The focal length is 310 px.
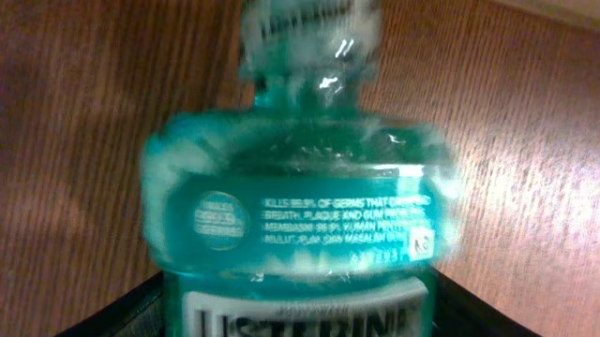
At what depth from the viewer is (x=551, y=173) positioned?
14.3cm

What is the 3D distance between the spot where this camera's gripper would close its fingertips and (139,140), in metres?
0.085

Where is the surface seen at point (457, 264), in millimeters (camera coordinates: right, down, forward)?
(75, 45, 141)

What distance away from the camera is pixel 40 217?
0.123 meters

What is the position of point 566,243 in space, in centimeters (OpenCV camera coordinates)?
(13.1, 3.7, 14.6)

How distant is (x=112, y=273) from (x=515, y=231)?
18.4cm

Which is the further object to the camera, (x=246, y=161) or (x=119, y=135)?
(x=119, y=135)

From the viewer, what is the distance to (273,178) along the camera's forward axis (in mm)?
61

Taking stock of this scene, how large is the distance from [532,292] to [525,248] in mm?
23

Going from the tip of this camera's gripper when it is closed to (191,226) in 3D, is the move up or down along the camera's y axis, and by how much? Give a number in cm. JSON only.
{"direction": "up", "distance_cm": 2.3}

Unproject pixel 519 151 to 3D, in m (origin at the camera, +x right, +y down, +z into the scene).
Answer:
(0.104, -0.008, 0.141)

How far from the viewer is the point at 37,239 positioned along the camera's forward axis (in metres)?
0.124

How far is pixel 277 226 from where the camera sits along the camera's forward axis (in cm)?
6.0

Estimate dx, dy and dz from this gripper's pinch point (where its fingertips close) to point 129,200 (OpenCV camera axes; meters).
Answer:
(-0.070, -0.021, 0.031)

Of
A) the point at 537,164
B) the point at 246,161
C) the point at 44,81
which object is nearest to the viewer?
the point at 246,161

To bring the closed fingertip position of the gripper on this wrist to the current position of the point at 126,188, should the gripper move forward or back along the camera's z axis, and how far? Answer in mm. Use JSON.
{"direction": "forward", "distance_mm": 31}

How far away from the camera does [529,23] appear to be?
0.452ft

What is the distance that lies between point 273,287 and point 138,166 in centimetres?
9.2

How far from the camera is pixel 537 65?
0.456ft

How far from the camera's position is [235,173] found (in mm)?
62

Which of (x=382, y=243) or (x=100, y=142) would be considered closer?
(x=382, y=243)

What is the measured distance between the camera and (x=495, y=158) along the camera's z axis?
14.0 cm

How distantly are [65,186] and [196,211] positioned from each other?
96mm

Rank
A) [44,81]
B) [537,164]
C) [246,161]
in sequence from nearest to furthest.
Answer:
1. [246,161]
2. [44,81]
3. [537,164]

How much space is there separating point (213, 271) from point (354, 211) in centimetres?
3.1

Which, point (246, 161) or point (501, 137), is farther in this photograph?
point (501, 137)
